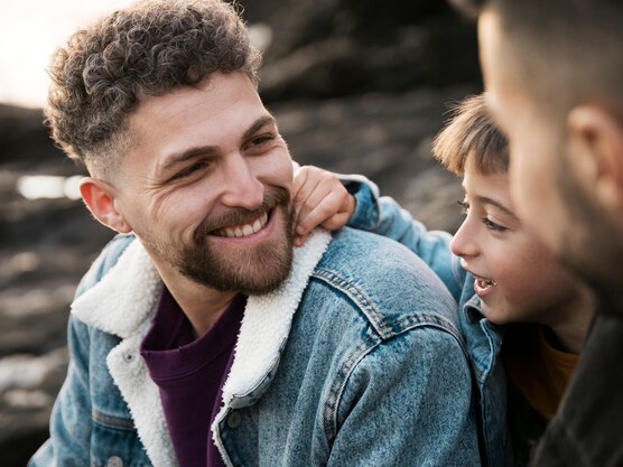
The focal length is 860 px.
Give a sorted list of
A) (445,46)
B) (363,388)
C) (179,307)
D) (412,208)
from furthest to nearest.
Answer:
(445,46) → (412,208) → (179,307) → (363,388)

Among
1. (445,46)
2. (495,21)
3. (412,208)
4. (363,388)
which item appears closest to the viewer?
(495,21)

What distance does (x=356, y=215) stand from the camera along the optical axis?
2.51m

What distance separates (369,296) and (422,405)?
0.99 feet

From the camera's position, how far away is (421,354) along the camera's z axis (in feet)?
6.67

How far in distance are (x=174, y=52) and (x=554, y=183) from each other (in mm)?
1296

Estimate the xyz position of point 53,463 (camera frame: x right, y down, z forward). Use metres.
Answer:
(-0.86, 0.76, 2.86)

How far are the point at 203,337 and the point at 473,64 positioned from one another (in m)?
6.24

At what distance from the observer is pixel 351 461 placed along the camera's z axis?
201cm

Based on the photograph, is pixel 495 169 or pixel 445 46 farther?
pixel 445 46

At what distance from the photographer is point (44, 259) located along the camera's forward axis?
5.75 m

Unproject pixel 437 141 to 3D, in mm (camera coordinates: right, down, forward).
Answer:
(358, -261, 2433)

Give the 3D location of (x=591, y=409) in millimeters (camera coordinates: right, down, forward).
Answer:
(494, 311, 1509)

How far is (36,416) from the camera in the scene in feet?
12.6

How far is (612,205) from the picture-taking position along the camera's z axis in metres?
1.10

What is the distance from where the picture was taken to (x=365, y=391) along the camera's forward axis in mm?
1993

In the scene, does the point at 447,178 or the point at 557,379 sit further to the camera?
the point at 447,178

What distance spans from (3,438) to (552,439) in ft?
9.49

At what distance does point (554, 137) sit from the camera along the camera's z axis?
117 centimetres

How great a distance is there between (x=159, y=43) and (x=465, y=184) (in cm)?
88

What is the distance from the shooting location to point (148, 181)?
89.8 inches

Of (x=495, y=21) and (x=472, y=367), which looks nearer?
(x=495, y=21)

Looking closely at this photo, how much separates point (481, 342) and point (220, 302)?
29.4 inches
